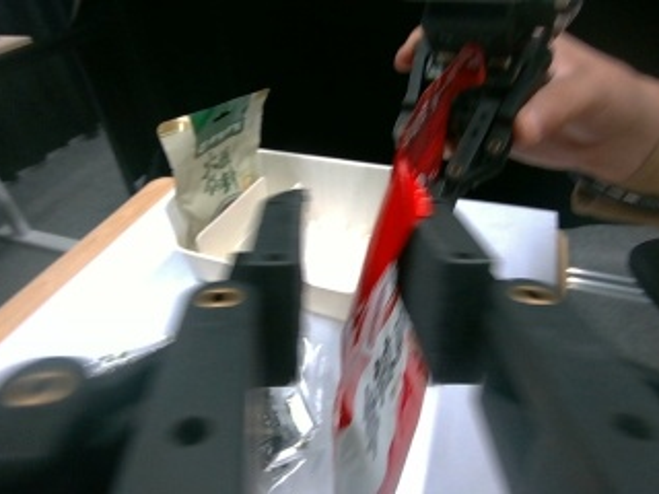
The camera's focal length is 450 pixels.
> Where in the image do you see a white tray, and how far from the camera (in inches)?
(340, 194), 19.2 inches
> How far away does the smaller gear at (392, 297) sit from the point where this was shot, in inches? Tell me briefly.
I don't see the smaller gear anywhere in the frame.
